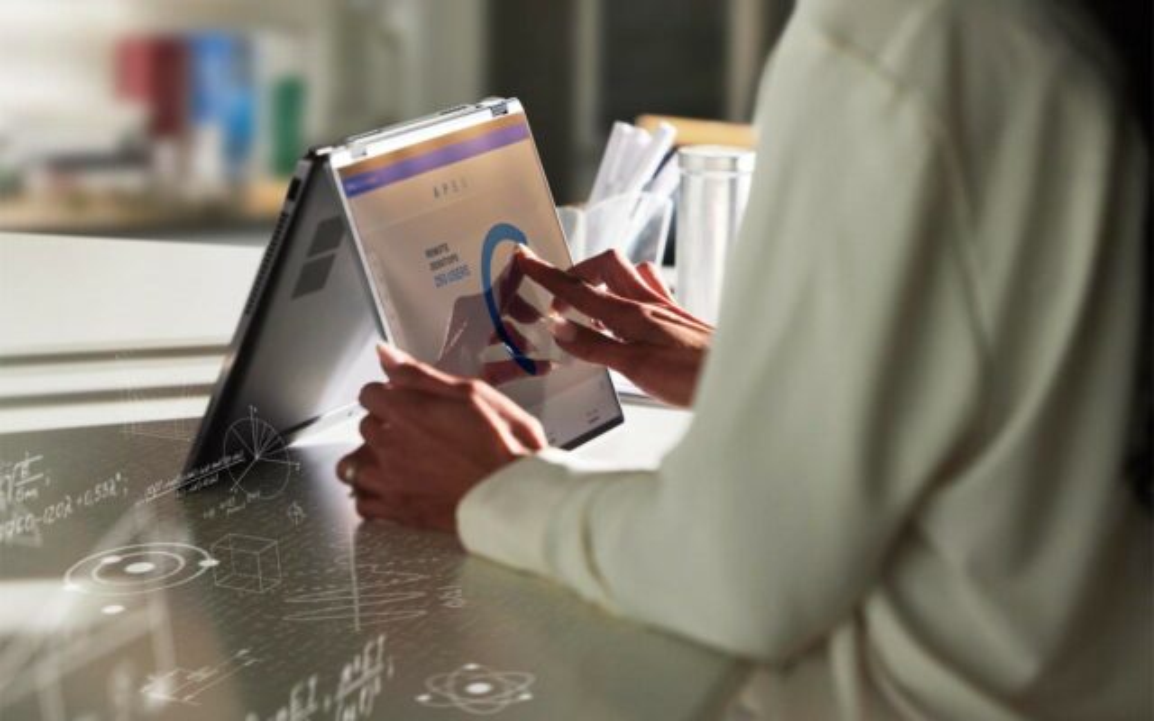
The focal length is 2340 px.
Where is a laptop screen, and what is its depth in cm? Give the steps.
Position in the image: (467, 265)
Edge pixels: (402, 136), (572, 442)
Apparent size = √((572 − 402)² + (442 − 136)²) = 350 px
True size ≈ 20.7 cm
Distance = focal length × true size ÷ apparent size = 2340 × 20.7 ÷ 350 = 138.4 cm
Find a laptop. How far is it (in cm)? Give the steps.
Position in the image: (406, 283)
Edge pixels: (186, 464), (550, 204)
Apparent size = √((550 − 186)² + (464 − 204)²) = 447 px
True size ≈ 26.1 cm
Distance = focal length × true size ÷ apparent size = 2340 × 26.1 ÷ 447 = 136.6 cm
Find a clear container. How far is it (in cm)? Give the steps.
Position in the image: (709, 222)
Edge pixels: (695, 314), (720, 146)
Apparent size = √((720 − 695)² + (314 − 146)²) = 170 px
True size ≈ 11.7 cm
Distance = focal length × true size ÷ apparent size = 2340 × 11.7 ÷ 170 = 161.0 cm
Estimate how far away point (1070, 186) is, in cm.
111.0
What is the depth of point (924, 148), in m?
1.089
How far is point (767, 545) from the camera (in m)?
1.121
